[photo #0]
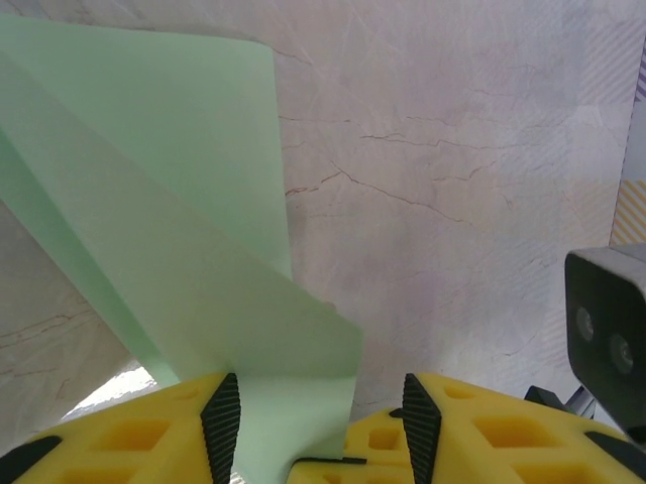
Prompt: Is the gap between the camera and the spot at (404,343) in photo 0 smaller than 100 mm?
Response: no

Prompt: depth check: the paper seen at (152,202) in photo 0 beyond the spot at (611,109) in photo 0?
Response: no

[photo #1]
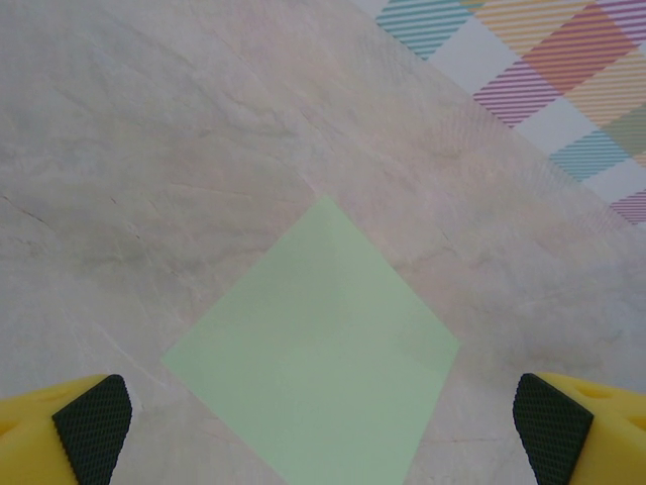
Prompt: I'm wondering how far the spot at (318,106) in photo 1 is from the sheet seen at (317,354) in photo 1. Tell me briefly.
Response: Straight line: 231 mm.

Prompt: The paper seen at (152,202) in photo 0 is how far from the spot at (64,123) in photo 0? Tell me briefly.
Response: Around 24 mm.

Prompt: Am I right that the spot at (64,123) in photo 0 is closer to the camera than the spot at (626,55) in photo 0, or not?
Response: yes

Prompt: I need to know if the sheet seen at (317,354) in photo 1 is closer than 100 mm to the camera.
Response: no

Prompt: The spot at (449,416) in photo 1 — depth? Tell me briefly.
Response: About 335 mm.

